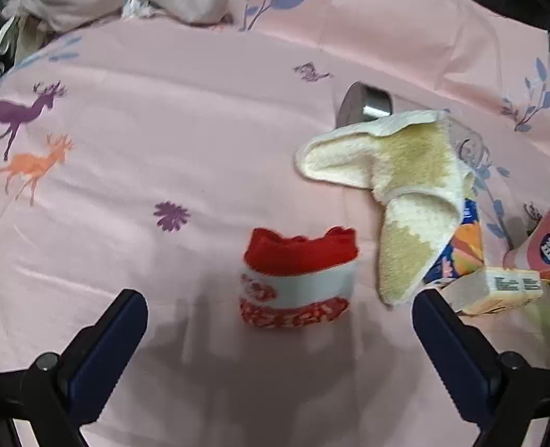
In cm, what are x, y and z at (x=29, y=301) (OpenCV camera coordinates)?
(-14.1, 4.8, 14.1)

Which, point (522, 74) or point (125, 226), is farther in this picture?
point (522, 74)

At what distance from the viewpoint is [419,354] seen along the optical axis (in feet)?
0.610

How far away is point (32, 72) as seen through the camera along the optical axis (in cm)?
25.1

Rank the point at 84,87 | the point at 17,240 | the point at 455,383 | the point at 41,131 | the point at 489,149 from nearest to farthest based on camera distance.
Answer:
the point at 455,383 < the point at 17,240 < the point at 41,131 < the point at 84,87 < the point at 489,149

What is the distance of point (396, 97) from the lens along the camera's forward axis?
277 millimetres

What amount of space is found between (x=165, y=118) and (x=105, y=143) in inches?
2.35

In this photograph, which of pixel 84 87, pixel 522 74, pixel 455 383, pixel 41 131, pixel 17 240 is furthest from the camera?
pixel 522 74

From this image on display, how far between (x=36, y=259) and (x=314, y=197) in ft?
0.677

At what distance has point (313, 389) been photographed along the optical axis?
0.160m

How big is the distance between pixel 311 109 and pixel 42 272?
289 mm

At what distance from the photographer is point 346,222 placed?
0.243 meters

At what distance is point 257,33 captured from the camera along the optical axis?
17.09 inches

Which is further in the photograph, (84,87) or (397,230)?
(84,87)

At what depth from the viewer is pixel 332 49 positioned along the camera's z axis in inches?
19.27

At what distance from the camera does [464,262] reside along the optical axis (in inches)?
8.13

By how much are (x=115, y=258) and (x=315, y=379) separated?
136 mm

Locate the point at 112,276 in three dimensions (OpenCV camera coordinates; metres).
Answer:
(-0.095, 0.032, 0.170)

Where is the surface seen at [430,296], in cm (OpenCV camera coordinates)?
(5.3, 2.6, 9.9)

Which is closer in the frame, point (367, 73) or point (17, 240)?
point (17, 240)

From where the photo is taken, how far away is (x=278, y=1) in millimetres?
444

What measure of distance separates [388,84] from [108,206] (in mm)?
434

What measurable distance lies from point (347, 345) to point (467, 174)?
19.4 centimetres
